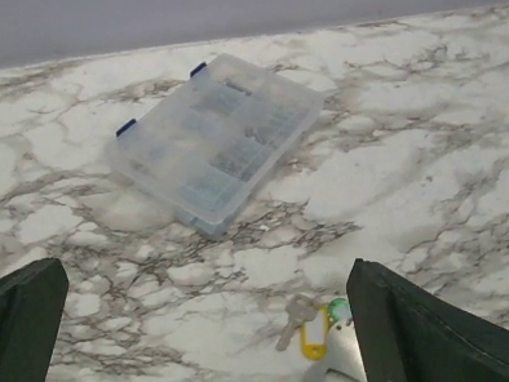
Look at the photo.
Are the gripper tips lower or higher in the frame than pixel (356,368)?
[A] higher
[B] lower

[A] higher

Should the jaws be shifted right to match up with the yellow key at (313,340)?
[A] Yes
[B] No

[A] Yes

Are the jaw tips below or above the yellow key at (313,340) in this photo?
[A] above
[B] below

[A] above

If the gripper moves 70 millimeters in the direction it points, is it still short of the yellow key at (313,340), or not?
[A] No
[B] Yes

[B] Yes

